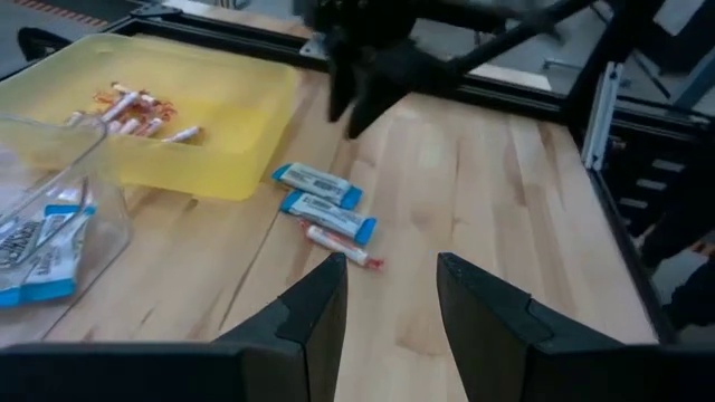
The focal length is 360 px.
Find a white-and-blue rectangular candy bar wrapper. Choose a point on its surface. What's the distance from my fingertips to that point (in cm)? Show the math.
Where the fingertips would meet: pixel (394, 267), depth ≈ 11.0 cm
White-and-blue rectangular candy bar wrapper: pixel (302, 204), depth ≈ 35.8 cm
Ahead = object depth - fingertip depth = 35.8 - 11.0 = 24.8 cm
Right of the fingertips ≈ -6.8 cm
Down from the fingertips ≈ -1.8 cm
Straight-line distance = √(ahead² + right² + down²) = √(24.8² + (-6.8)² + (-1.8)²) = 25.8 cm
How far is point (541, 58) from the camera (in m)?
2.970
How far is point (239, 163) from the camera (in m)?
0.329
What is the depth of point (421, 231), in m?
0.368
